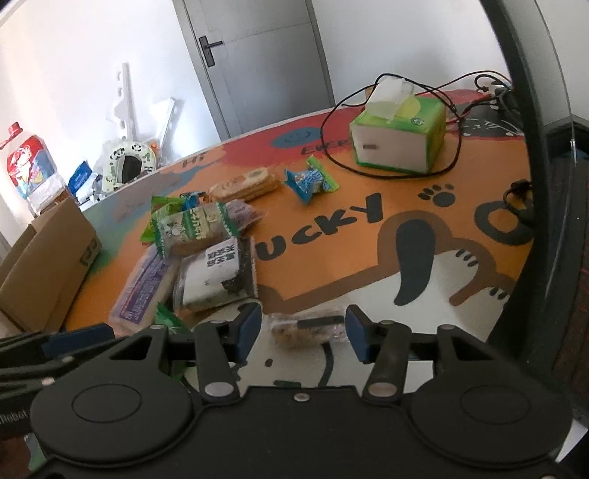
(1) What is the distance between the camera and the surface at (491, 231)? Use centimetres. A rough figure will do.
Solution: 21
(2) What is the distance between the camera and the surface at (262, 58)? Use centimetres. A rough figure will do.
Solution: 159
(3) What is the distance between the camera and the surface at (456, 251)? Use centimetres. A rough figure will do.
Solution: 20
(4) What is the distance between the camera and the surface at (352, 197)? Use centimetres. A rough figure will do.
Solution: 29
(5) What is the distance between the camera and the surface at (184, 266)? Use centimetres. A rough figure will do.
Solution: 24
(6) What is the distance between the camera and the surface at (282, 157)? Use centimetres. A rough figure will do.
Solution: 42
